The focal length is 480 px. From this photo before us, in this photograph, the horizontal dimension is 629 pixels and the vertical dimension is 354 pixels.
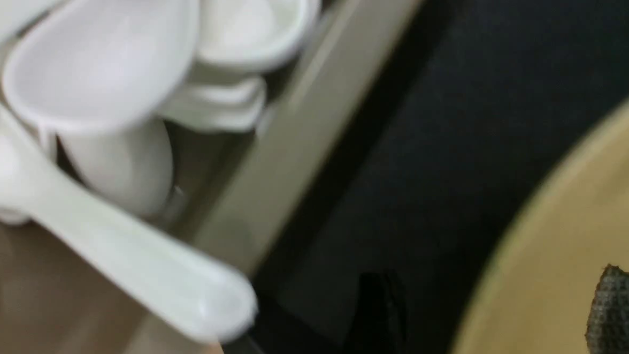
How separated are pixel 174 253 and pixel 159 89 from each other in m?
0.046

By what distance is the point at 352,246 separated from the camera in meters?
0.197

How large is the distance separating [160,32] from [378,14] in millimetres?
64

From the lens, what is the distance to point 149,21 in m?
0.135

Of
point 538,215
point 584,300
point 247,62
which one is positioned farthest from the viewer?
point 584,300

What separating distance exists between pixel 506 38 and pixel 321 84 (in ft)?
0.381

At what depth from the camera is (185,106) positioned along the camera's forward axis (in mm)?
151

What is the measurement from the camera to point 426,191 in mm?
195

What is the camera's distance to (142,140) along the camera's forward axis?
167 millimetres

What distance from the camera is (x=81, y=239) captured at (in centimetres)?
12.0

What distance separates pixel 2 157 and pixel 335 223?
0.119 m

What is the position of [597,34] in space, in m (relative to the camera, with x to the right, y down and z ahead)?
(0.109, -0.055, 0.188)

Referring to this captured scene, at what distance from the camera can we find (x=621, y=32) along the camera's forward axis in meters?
0.188

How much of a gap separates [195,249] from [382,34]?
0.205ft

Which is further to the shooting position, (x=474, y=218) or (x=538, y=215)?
(x=474, y=218)

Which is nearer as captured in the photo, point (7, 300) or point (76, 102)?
point (76, 102)

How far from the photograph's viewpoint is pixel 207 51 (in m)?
0.142

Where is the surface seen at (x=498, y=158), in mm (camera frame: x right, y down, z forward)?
(73, -7, 192)

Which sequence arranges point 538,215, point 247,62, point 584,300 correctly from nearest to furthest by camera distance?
point 538,215
point 247,62
point 584,300

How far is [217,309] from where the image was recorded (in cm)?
9.9

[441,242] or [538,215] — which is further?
[441,242]

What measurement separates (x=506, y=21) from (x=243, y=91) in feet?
0.361

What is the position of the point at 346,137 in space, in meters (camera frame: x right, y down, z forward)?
(0.013, -0.016, 0.194)
